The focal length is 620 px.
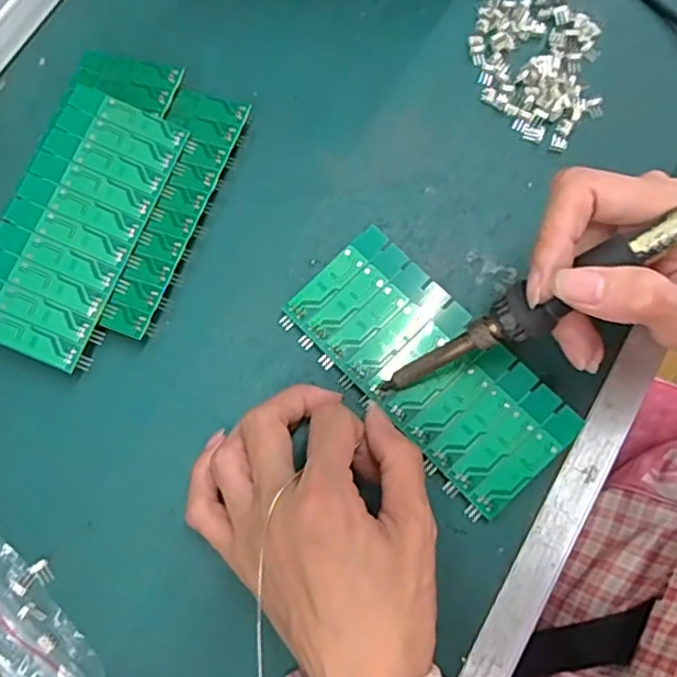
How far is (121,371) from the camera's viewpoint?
300 mm

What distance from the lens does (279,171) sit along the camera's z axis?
0.333m

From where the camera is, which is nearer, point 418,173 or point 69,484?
point 69,484

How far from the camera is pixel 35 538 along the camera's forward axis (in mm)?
276

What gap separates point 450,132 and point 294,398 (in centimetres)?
17.8

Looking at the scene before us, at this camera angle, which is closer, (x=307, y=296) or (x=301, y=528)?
(x=301, y=528)

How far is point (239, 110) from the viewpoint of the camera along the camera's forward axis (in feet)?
1.072

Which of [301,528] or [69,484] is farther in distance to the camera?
[69,484]

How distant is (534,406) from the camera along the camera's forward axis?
0.981 ft

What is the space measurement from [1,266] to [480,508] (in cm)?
25.4

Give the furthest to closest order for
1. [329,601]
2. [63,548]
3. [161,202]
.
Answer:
[161,202] → [63,548] → [329,601]

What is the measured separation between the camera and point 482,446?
29.7cm

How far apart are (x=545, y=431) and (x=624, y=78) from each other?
0.212 m

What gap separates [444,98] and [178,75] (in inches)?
5.84

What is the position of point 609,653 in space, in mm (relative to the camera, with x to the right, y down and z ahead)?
(148, 175, 359)

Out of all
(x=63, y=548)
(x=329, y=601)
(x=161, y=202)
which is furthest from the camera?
(x=161, y=202)

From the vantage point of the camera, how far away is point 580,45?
14.45 inches

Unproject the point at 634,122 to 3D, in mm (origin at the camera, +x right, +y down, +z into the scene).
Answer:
(160, -118, 360)

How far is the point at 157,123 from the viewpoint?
316 mm

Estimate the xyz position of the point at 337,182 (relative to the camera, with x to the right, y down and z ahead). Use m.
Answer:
(-0.002, -0.084, 0.336)

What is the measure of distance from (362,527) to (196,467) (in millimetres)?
88

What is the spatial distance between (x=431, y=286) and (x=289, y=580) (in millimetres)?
154

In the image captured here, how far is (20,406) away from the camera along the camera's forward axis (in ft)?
0.955
